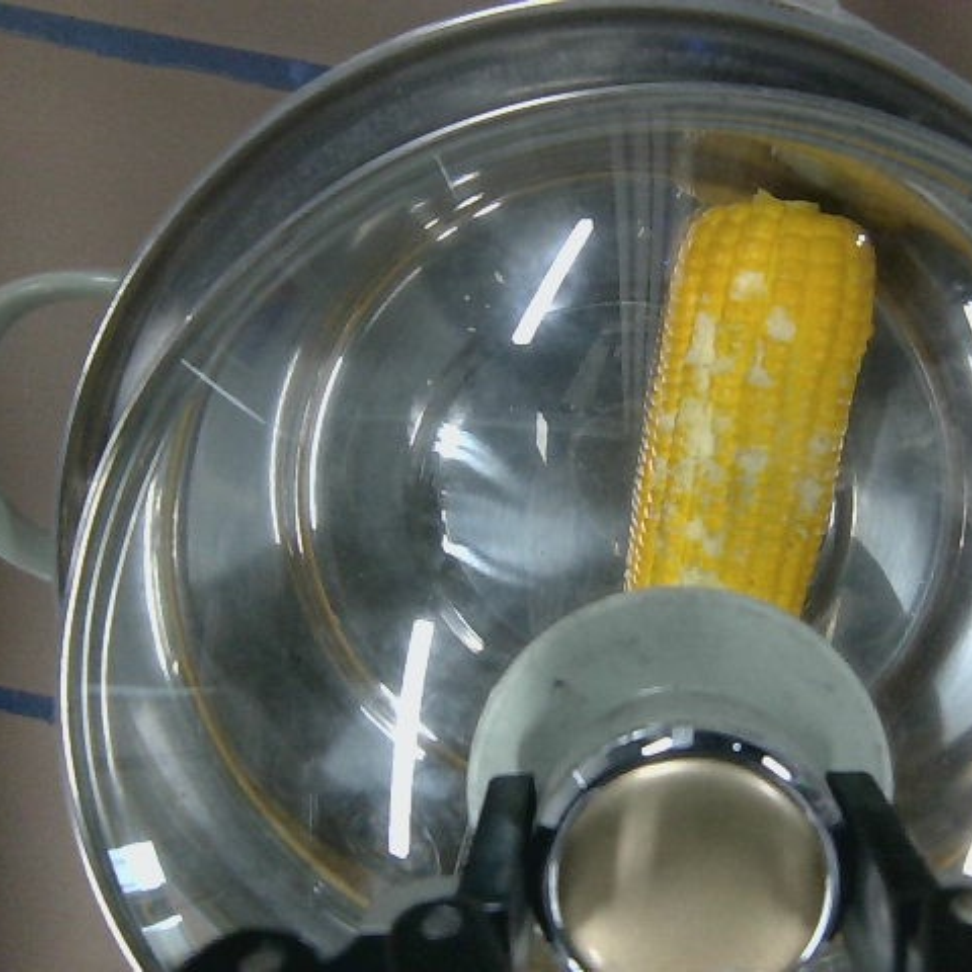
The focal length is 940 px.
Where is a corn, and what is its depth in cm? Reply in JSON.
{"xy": [764, 339], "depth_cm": 21.8}
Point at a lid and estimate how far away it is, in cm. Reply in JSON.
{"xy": [359, 491], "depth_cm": 27.4}
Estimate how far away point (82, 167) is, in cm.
30.8
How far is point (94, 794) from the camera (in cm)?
19.3
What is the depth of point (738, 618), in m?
0.156
